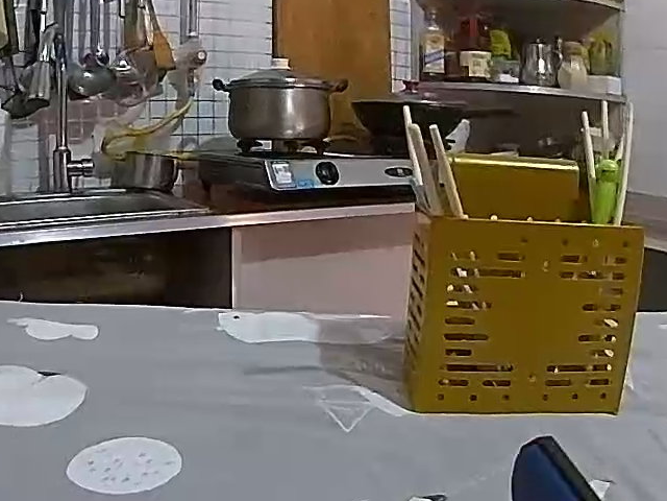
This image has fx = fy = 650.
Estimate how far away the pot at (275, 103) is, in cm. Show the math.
Real size ~ 16.6 cm
Opposite edges: (277, 141), (281, 69)
Size in the image = sqrt((281 - 277)**2 + (141 - 69)**2) = 72 px
Distance from the camera = focal length * real size / size in the image = 650 * 16.6 / 72 = 149.9 cm
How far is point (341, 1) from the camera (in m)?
1.878
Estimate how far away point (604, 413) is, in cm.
38.5
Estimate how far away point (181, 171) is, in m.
1.691
